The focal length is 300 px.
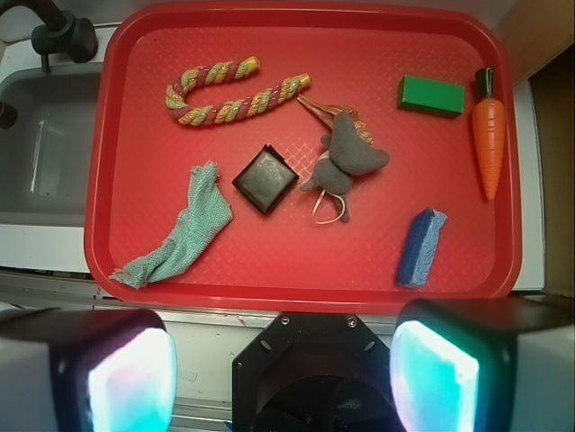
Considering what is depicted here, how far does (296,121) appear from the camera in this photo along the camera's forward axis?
29.1 cm

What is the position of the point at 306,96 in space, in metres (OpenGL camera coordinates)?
(0.033, 0.123, -0.293)

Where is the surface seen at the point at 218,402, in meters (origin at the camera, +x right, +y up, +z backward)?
(-0.052, -0.173, -0.274)

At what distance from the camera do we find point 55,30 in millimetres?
270

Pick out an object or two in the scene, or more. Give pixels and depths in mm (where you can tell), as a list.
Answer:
- teal cloth (180, 229): 270 mm
- striped rope (231, 112)
- tray (298, 292): 271 mm
- toy carrot (489, 145): 268 mm
- blue sponge (421, 247): 252 mm
- green block (433, 96): 280 mm

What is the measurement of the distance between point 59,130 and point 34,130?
3.2 centimetres

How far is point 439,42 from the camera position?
0.975 ft

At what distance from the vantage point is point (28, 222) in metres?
0.301

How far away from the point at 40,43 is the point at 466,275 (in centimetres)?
48.8

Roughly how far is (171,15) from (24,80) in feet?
0.626

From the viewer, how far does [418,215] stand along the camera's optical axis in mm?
274

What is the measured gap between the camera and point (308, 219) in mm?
281

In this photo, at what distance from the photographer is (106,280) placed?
270 mm

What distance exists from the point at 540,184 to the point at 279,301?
291 millimetres

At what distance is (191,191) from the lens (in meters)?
0.273
